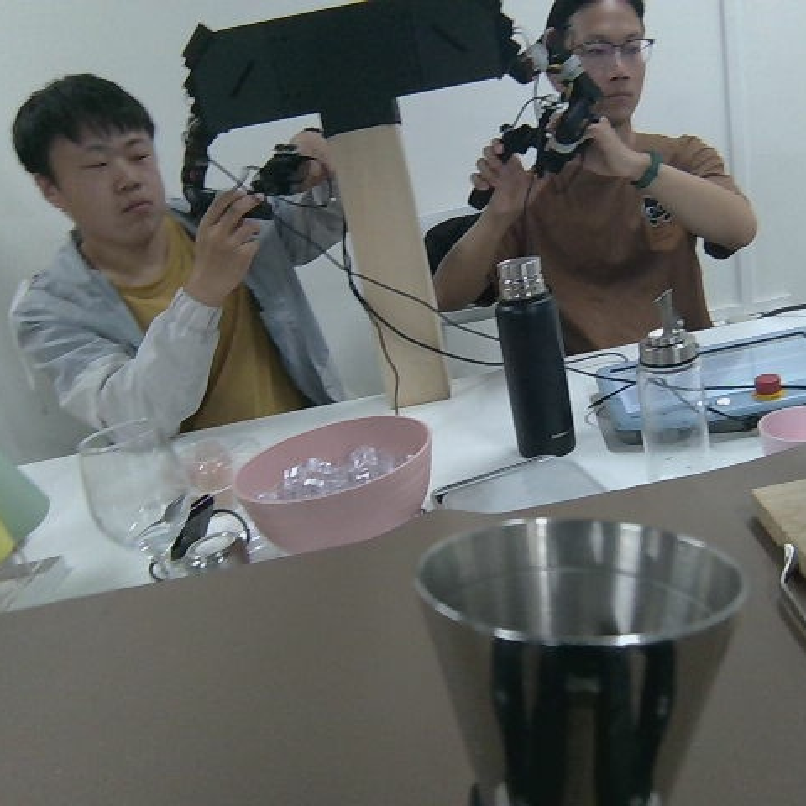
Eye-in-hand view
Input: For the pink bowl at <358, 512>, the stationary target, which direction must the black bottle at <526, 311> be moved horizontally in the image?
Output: left
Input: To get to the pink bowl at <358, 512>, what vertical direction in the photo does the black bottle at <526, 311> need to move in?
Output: down
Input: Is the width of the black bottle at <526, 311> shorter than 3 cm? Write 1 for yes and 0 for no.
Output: 0
